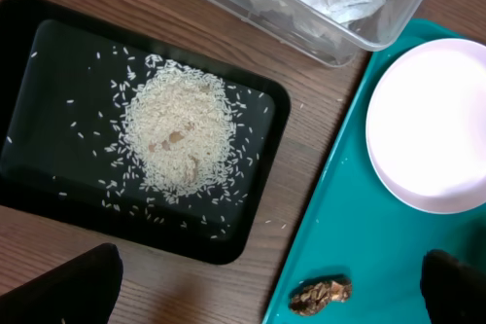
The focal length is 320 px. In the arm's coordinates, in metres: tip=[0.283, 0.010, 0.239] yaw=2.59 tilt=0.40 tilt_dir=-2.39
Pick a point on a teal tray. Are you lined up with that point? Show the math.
Teal tray: at (365, 237)
Spot straight below the gripper: (246, 165)
Offset right in the picture ≈ 0.136 m
Offset up in the picture ≈ -0.083 m
Picture right, in the arm's axes = (cos(yaw), sin(yaw)) = (cos(2.59), sin(2.59)) = (-0.852, 0.524)
Picture up, in the arm's axes = (-sin(yaw), cos(yaw)) = (-0.524, -0.852)
Move = offset right · picture right + offset up · picture up = 0.136 · (-0.852, 0.524) + (-0.083) · (-0.524, -0.852) = (-0.072, 0.142) m
New position = tip + move = (0.283, 0.010) + (-0.072, 0.142) = (0.211, 0.152) m
Distance to move = √((-0.072)² + 0.142²) = 0.159 m
Lined up (within 0.02 m)? 0.159 ≥ 0.02, so no
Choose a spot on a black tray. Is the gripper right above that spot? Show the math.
Black tray: at (17, 172)
Spot straight below the gripper: (246, 165)
Offset right in the picture ≈ -0.230 m
Offset up in the picture ≈ -0.008 m
Picture right, in the arm's axes = (cos(yaw), sin(yaw)) = (cos(2.59), sin(2.59)) = (-0.852, 0.524)
Picture up, in the arm's axes = (-sin(yaw), cos(yaw)) = (-0.524, -0.852)
Move = offset right · picture right + offset up · picture up = -0.230 · (-0.852, 0.524) + (-0.008) · (-0.524, -0.852) = (0.200, -0.114) m
New position = tip + move = (0.283, 0.010) + (0.200, -0.114) = (0.483, -0.104) m
Distance to move = √(0.200² + (-0.114)²) = 0.230 m
Lined up (within 0.02 m)? 0.230 ≥ 0.02, so no
